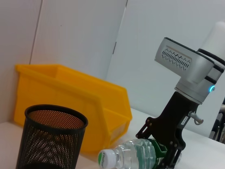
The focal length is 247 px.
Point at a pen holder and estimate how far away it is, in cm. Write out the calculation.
Location: (47, 151)
Edge pixels: (20, 147), (78, 157)
Size in pixels = √((78 - 20)² + (157 - 147)²) = 59 px
Physical size ≈ 7.7 cm
Depth = focal length × physical size / size in pixels = 247 × 7.7 / 59 = 32.2 cm
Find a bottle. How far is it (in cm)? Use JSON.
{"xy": [130, 157], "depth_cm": 42.3}
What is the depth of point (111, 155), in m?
0.402
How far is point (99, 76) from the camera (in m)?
0.844
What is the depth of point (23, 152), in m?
0.319
